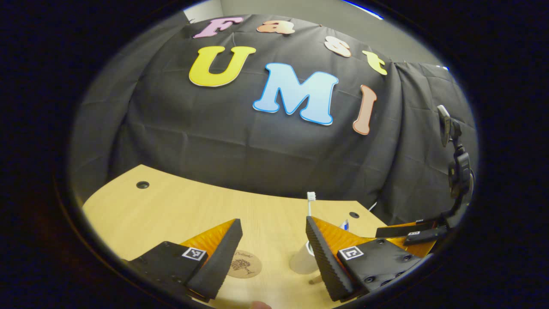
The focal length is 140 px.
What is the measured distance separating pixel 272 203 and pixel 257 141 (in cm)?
34.5

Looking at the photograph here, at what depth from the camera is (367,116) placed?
65.3 cm

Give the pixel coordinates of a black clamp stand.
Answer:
(456, 167)

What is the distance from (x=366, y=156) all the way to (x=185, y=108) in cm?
109.8

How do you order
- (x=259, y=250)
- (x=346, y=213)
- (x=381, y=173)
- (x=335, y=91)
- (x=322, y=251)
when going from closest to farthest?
1. (x=322, y=251)
2. (x=259, y=250)
3. (x=346, y=213)
4. (x=335, y=91)
5. (x=381, y=173)

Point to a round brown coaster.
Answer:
(244, 264)

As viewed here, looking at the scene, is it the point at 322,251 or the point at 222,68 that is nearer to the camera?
the point at 322,251

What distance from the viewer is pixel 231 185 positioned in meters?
0.722

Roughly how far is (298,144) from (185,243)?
2.194ft

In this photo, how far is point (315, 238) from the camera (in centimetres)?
9.8

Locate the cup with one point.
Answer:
[301, 260]

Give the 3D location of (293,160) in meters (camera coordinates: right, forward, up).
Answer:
(0.099, 0.711, -0.021)

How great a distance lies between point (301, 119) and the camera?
2.179 ft

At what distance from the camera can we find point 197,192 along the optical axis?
19.02 inches

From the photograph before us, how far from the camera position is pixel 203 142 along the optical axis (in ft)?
2.135

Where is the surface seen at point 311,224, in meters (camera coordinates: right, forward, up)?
(0.038, 0.122, -0.079)

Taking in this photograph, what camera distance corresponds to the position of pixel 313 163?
718 mm

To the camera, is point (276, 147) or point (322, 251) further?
point (276, 147)

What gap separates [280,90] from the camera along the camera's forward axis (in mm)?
631

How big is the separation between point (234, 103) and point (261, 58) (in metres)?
0.345
